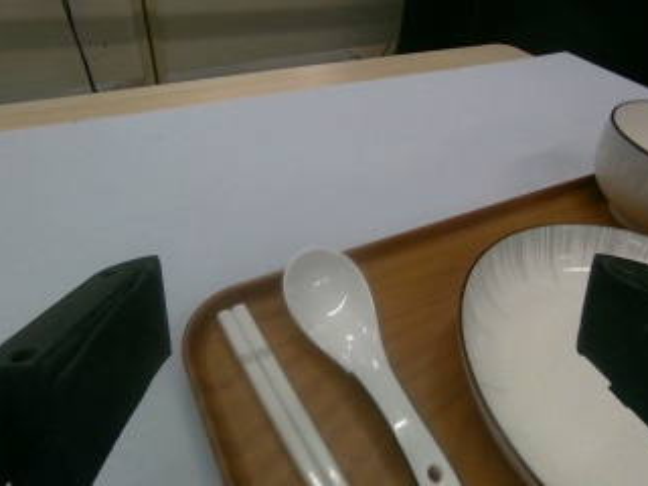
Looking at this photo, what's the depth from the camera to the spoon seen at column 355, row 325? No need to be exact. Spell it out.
twenty centimetres
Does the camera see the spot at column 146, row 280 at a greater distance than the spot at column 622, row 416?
no
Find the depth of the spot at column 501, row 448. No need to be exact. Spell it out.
sixteen centimetres
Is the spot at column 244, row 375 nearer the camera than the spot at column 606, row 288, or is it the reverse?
the spot at column 606, row 288
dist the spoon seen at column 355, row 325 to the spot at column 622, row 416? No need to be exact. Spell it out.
thirteen centimetres
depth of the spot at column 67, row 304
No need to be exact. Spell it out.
seven centimetres
